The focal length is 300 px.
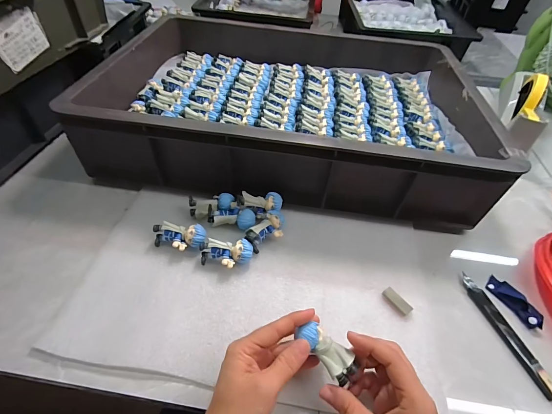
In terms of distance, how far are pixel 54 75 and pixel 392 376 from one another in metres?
0.626

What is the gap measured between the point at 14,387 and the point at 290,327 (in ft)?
3.181

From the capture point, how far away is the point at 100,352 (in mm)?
294

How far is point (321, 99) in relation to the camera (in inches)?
21.78

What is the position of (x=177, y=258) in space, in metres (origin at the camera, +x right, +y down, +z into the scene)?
(-0.124, 0.064, 0.376)

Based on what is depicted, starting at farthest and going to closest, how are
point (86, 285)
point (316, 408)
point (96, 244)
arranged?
1. point (96, 244)
2. point (86, 285)
3. point (316, 408)

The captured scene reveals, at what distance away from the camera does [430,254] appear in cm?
41.0

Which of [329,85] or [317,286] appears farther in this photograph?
[329,85]

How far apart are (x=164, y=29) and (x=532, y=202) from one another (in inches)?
29.12

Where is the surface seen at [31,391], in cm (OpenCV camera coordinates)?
(-66.3, 50.1, 80.9)

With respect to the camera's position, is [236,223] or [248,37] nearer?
[236,223]

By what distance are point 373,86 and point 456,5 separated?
78.39 inches

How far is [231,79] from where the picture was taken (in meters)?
0.584

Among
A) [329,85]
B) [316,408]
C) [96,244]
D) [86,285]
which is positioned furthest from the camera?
[329,85]

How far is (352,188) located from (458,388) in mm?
248

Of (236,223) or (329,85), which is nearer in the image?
(236,223)

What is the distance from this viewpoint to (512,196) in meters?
0.502

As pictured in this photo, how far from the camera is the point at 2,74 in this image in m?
0.383

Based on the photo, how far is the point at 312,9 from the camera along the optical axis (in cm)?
81.5

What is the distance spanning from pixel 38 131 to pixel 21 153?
0.146ft

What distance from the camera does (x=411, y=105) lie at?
1.817 ft

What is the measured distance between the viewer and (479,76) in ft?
2.629

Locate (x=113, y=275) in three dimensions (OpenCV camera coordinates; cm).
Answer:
(-19.5, 8.2, 35.8)
